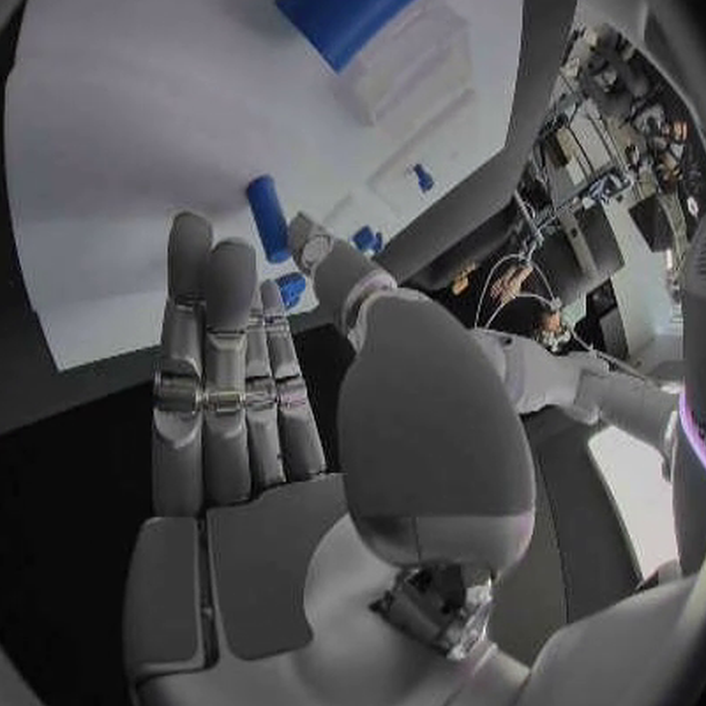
Looking at the spot at <466, 221> and the spot at <149, 343>, the camera sits closer to the spot at <149, 343>.
Along the camera's viewing axis, the spot at <239, 103> is 2.9 inches out.
The spot at <436, 97> is at a depth of 5.0 inches.
